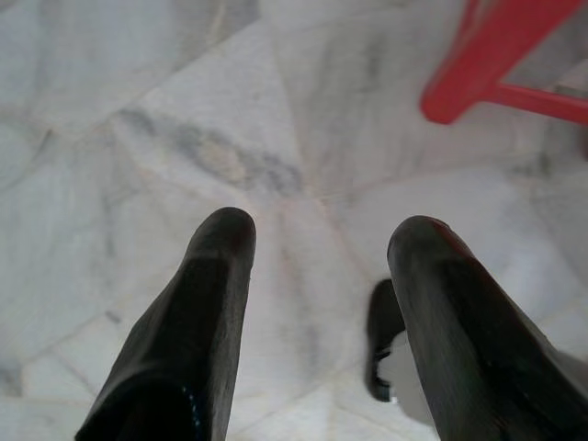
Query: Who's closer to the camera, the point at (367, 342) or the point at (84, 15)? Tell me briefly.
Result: Looks like the point at (367, 342).
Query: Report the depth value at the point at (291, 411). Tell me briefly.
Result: Looks like 0.629 metres.
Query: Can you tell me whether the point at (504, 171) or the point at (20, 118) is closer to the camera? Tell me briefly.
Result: The nearer one is the point at (504, 171).
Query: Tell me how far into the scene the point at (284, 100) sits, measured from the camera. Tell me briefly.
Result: It's about 0.676 metres away.
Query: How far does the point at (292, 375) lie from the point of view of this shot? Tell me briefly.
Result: 0.633 metres from the camera.
